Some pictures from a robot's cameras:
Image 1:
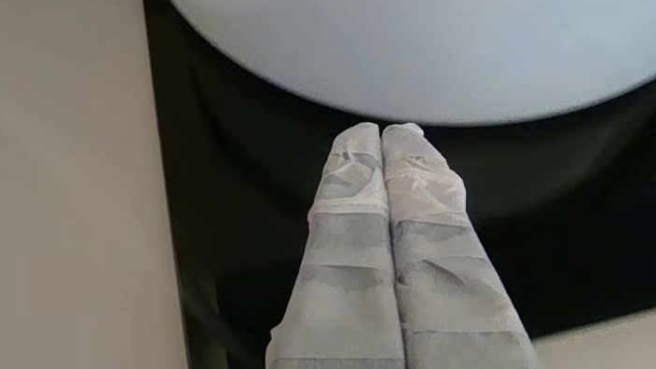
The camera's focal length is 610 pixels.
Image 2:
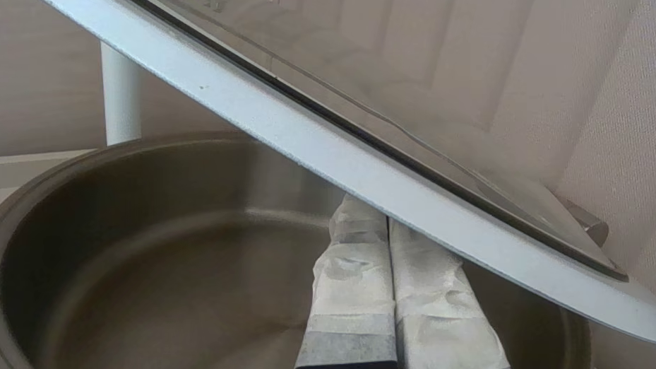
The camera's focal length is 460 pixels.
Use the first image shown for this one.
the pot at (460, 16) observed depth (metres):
0.202
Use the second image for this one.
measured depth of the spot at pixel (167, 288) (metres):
0.349
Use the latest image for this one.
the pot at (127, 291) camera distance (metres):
0.334
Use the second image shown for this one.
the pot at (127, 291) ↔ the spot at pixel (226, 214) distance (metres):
0.107
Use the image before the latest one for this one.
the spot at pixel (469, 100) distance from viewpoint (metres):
0.246
